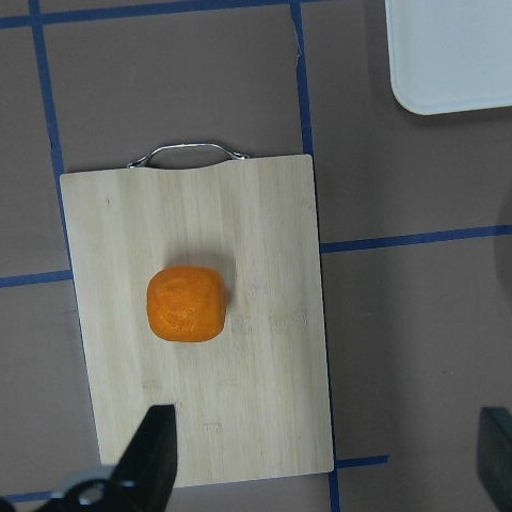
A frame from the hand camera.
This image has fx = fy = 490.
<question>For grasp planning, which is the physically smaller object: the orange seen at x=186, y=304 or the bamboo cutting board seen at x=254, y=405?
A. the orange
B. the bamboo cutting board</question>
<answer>A</answer>
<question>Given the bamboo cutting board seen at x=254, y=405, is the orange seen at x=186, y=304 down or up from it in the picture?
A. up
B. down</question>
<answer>A</answer>
